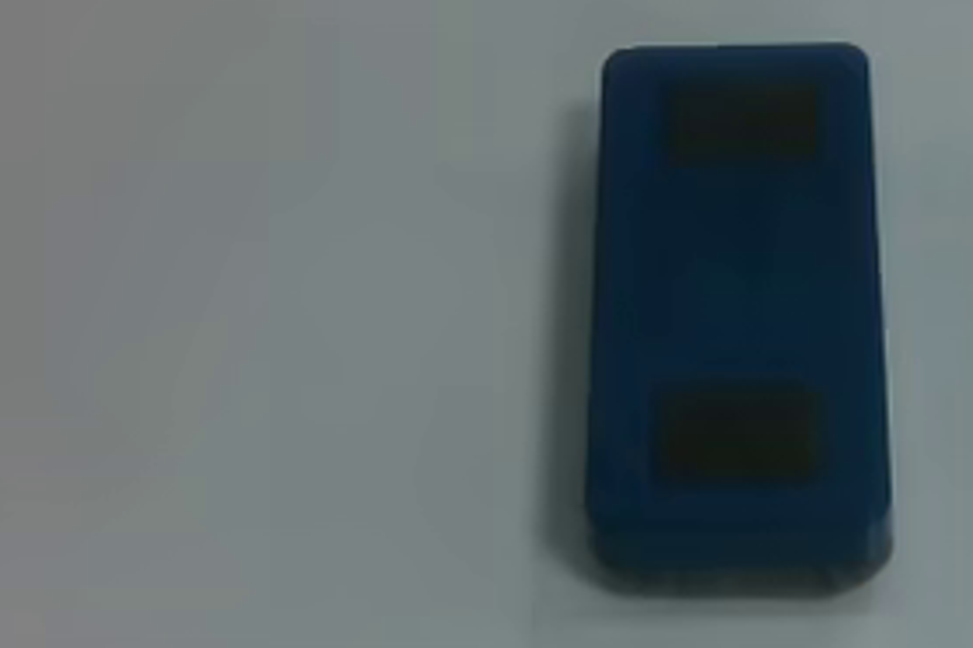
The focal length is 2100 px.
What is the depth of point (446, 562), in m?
0.399
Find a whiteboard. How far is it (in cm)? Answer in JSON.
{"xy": [127, 15], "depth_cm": 47.5}
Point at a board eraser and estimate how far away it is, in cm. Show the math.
Position in the image: (743, 320)
Opposite edges: (593, 315), (883, 315)
Apparent size = 883 - 593 = 290 px
Physical size ≈ 5.3 cm
Distance = focal length * physical size / apparent size = 2100 * 5.3 / 290 = 38.4 cm
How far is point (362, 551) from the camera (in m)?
0.401
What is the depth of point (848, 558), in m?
0.367
